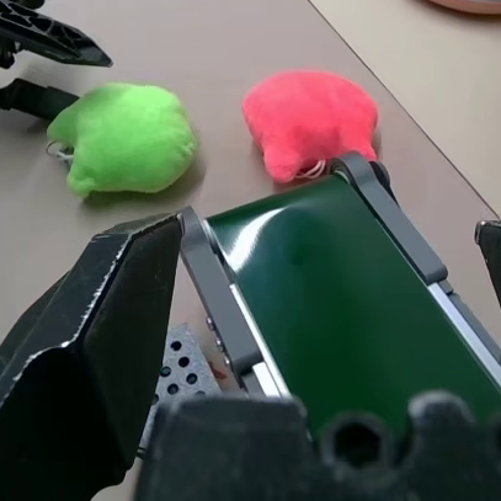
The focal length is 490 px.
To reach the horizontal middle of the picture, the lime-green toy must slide right.
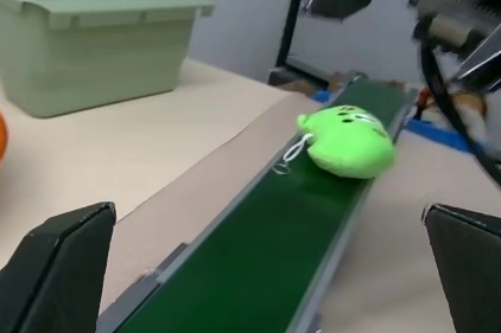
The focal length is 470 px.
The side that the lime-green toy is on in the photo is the right.
